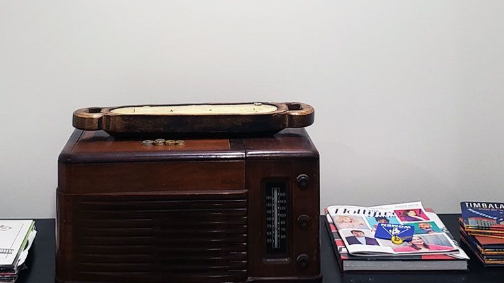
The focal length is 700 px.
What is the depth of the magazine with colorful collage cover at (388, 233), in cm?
163.0
